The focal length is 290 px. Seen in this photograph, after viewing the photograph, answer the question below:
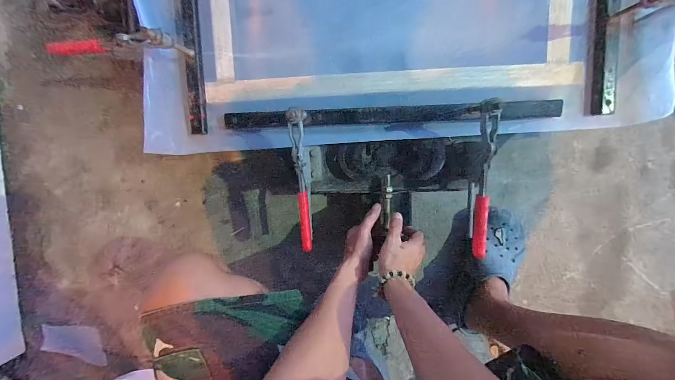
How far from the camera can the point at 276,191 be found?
653 mm

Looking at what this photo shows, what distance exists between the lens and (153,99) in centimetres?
51.3

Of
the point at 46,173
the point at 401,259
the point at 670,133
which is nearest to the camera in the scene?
the point at 401,259

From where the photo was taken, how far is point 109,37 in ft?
2.112

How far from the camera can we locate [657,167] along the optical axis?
581 millimetres

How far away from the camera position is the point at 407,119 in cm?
52.9

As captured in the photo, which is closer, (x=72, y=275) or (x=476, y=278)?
(x=476, y=278)

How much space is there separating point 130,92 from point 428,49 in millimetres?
666

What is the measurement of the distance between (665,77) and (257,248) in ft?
2.579

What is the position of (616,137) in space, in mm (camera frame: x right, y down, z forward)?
(561, -106, 583)

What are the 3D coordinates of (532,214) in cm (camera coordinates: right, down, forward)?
(41.4, 5.1, 61.6)

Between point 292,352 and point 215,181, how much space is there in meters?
0.439

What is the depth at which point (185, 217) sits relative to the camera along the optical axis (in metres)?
0.691

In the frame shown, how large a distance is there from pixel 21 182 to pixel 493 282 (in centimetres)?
111.6

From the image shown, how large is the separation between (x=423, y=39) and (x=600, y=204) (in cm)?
50.3

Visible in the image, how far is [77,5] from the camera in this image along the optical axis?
22.96 inches

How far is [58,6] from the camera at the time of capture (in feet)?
1.854

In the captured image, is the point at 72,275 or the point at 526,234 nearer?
the point at 526,234

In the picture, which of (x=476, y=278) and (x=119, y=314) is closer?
(x=476, y=278)

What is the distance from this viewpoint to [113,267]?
723mm

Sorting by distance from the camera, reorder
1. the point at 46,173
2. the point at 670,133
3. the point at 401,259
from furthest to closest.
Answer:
the point at 46,173, the point at 670,133, the point at 401,259

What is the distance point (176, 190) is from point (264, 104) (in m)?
0.315

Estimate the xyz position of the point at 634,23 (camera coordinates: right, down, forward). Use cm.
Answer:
(49.9, -27.9, 48.7)
